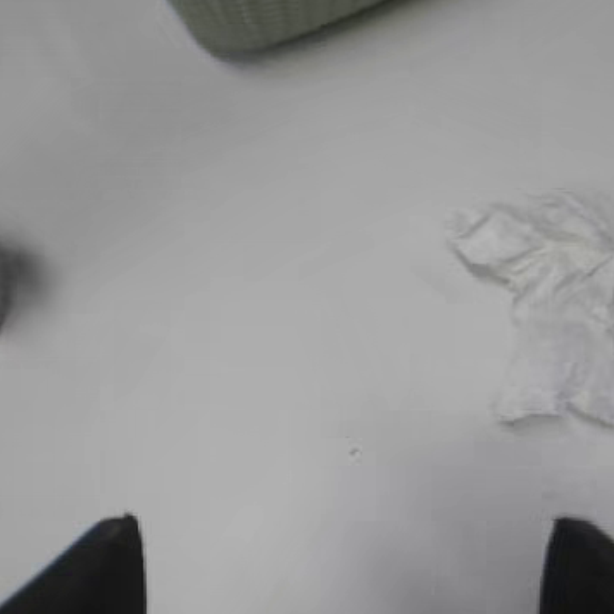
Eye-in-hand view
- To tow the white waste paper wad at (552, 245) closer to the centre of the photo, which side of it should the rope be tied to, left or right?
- Left.
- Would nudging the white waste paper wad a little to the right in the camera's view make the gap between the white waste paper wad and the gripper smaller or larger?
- Larger.
